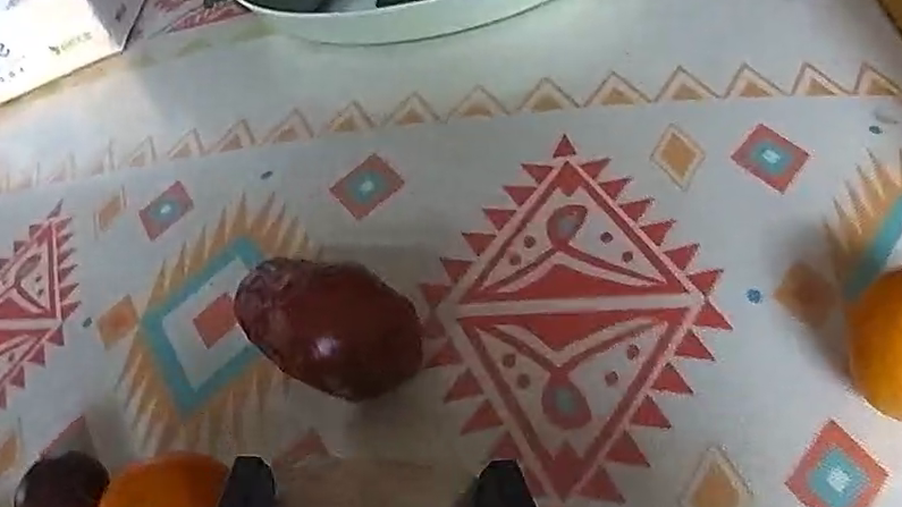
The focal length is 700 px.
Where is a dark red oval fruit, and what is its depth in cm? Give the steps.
Position in the image: (329, 330)
Edge pixels: (291, 377), (370, 271)
Size in the image = √((370 − 291)² + (377 − 271)²) = 132 px
Actual size ≈ 2.8 cm
Distance = focal length × actual size / size in the image = 700 × 2.8 / 132 = 14.8 cm
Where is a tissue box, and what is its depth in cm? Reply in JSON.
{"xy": [17, 26], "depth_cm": 28.8}
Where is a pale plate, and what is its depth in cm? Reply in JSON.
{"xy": [437, 15], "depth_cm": 21.9}
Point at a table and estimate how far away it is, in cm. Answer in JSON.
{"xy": [607, 106], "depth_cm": 18.9}
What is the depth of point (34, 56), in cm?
30.3
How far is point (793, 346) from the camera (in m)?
0.130
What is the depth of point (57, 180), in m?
0.262
